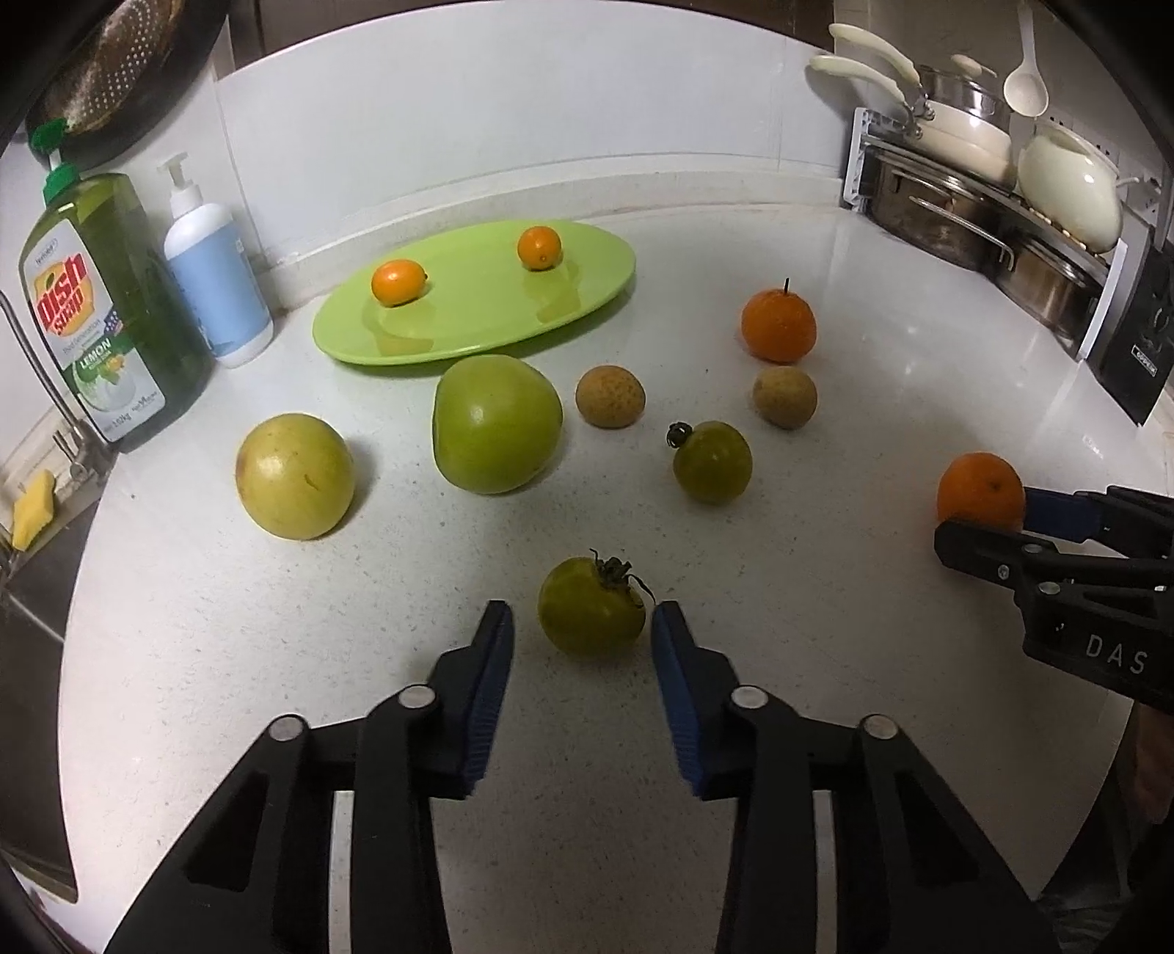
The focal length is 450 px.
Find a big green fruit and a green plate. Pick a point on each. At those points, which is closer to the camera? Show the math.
Big green fruit: pixel (496, 423), depth: about 14.1 cm
Green plate: pixel (588, 294), depth: about 24.1 cm
Comparison: 14.1 < 24.1
Closer to the camera: big green fruit
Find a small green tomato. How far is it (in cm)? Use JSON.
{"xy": [584, 613], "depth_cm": 11.4}
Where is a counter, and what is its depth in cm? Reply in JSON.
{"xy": [844, 470], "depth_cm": 16.9}
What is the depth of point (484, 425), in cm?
14.0
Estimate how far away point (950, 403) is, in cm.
19.7
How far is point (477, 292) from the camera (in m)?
0.279
